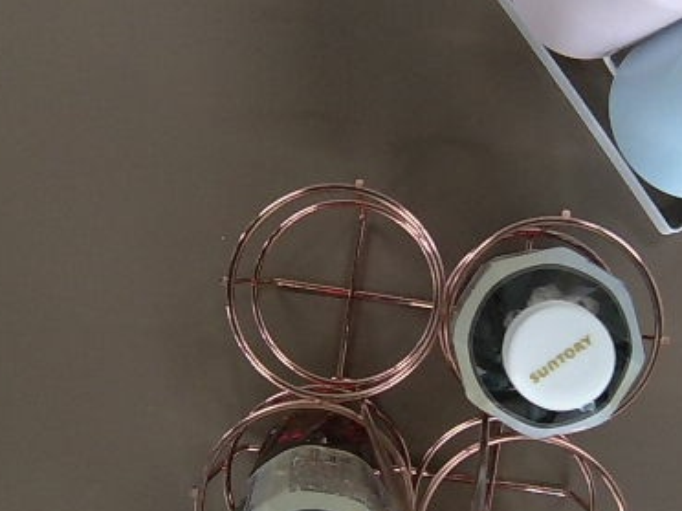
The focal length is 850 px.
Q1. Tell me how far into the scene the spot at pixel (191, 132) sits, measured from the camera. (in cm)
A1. 46.4 cm.

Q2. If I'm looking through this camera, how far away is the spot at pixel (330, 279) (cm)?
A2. 45.6 cm.

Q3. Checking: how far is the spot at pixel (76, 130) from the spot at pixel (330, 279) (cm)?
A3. 15.5 cm.

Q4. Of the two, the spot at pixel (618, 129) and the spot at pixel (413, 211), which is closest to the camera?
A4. The spot at pixel (618, 129).

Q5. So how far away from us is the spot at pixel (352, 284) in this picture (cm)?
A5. 45.3 cm.

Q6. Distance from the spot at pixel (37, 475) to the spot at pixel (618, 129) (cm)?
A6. 34.1 cm.

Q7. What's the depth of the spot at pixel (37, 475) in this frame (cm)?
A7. 45.9 cm.

